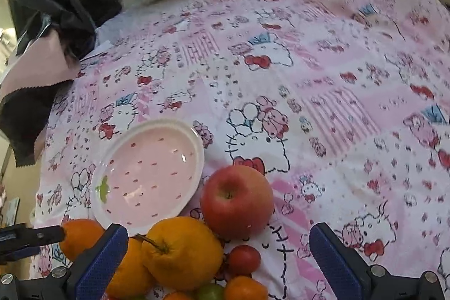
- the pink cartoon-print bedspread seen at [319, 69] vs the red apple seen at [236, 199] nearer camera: The red apple.
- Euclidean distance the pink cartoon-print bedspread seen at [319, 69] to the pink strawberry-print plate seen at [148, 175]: 34 centimetres.
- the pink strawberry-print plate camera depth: 33 centimetres.
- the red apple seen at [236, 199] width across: 8 centimetres.
